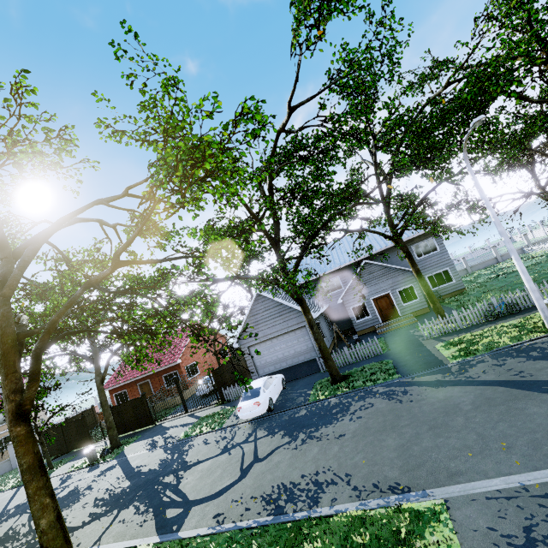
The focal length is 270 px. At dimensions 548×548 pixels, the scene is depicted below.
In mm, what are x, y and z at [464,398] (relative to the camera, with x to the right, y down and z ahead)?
(6209, 4060, 8930)

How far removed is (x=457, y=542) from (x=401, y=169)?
13760 millimetres

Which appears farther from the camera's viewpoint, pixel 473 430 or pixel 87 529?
pixel 87 529

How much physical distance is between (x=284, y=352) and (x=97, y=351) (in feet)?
46.9

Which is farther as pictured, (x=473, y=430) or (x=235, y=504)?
(x=235, y=504)

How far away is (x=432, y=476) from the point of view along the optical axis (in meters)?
6.41

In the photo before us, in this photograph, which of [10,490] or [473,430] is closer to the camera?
[473,430]

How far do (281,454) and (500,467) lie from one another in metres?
6.64

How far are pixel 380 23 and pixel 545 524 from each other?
12455mm

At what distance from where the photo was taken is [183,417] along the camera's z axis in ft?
67.3

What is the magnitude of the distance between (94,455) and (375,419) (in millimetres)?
19269

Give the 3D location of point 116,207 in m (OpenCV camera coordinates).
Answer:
(-6.01, -2.53, 10.43)

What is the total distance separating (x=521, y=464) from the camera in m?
5.82

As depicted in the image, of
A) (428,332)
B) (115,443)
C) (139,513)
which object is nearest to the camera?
(139,513)

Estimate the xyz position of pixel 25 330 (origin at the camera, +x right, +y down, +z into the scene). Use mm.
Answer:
(-7943, 1791, 8750)

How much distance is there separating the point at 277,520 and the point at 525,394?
777 cm

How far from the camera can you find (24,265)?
27.0 feet

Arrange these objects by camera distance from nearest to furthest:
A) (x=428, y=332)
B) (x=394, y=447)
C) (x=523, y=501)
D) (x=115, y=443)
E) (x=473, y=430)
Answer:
(x=523, y=501), (x=473, y=430), (x=394, y=447), (x=428, y=332), (x=115, y=443)

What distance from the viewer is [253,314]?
21.2 meters

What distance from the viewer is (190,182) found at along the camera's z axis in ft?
20.9

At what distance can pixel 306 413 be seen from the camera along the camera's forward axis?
42.0ft

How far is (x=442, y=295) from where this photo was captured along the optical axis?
2436cm

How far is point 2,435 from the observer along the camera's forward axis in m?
34.4
